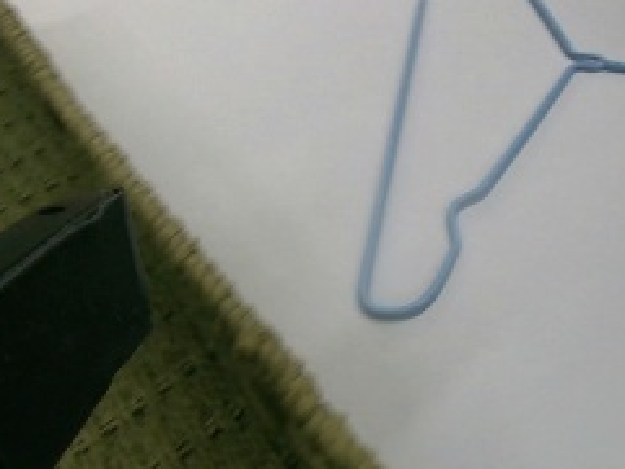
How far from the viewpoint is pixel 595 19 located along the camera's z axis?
36.2cm

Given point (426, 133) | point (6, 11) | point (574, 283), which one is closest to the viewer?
point (6, 11)

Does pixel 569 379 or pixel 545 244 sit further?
pixel 545 244

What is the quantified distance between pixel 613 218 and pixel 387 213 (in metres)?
0.114

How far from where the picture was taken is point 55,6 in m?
0.381

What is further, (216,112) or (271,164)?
(216,112)

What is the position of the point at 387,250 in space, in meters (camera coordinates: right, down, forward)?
(0.036, 0.007, 0.260)

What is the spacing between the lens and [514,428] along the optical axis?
206mm

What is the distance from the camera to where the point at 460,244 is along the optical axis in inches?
10.14

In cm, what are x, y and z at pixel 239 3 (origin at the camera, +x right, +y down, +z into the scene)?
(-4.5, -14.9, 38.0)

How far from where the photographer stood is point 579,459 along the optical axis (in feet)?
0.647

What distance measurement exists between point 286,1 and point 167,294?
0.226m

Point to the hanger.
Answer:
(577,63)

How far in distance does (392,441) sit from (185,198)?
0.152m

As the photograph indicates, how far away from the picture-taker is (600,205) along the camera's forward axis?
27.0cm

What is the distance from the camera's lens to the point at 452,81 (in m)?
0.329

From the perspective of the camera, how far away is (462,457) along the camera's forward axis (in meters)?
0.201

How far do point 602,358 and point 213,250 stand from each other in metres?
0.177
